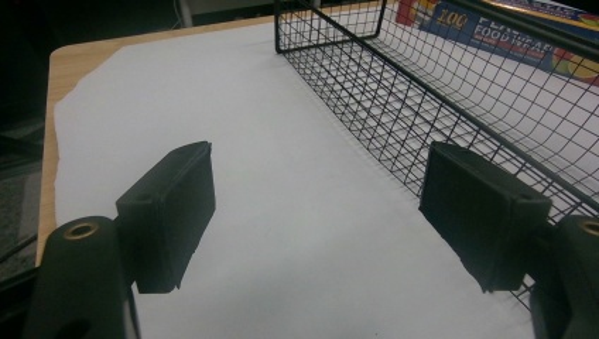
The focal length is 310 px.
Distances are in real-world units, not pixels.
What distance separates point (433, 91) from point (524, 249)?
0.380ft

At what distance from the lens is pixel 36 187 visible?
1033 mm

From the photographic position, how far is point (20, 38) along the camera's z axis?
1045 millimetres

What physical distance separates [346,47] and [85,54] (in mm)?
333

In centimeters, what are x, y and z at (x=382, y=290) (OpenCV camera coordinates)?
(4.6, 6.8, 17.1)

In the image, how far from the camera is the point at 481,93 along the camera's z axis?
328 mm

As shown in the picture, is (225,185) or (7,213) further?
(7,213)

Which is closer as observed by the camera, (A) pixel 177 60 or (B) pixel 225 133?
(B) pixel 225 133

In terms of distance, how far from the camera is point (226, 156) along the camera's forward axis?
0.24m

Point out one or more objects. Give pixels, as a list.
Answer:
- food wrap box [493, 28]
- wire basket [452, 85]

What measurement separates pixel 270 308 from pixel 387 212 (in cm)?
10.1

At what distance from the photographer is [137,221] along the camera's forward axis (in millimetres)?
73

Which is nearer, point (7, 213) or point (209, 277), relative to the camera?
point (209, 277)

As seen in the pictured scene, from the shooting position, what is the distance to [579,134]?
0.28 m

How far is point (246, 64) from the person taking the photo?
1.160 ft

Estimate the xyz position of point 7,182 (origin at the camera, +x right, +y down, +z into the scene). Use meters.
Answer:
(-1.005, 0.045, 1.049)

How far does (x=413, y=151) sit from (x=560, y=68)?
0.920ft

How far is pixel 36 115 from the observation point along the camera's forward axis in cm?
119.2
